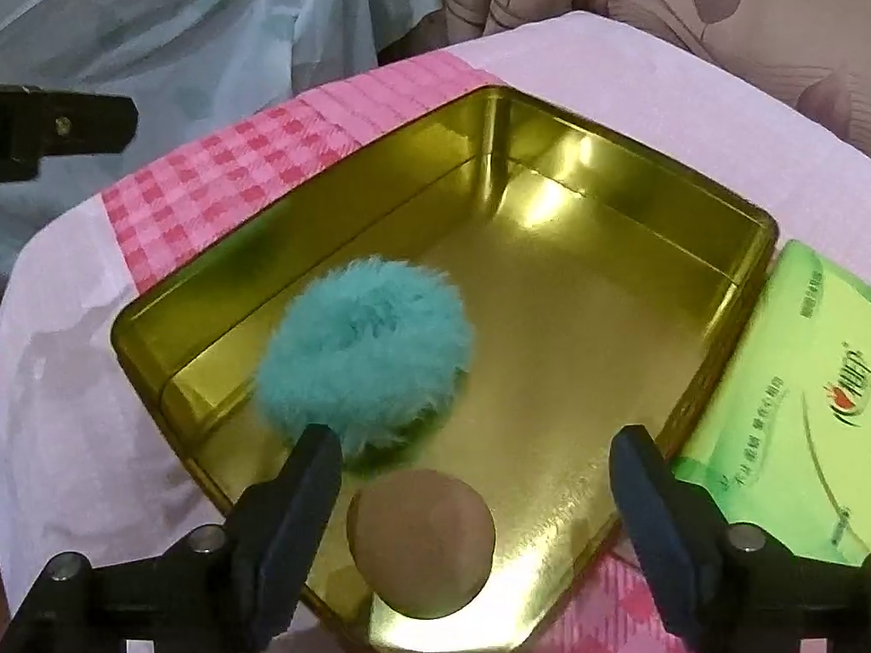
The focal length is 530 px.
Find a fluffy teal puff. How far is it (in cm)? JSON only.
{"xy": [371, 353], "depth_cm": 18.1}
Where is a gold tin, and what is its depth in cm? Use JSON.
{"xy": [607, 272], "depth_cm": 24.9}
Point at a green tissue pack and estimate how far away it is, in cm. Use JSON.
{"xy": [819, 441], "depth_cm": 12.6}
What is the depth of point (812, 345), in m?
0.148
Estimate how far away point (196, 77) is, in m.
0.627
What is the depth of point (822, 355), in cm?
14.6
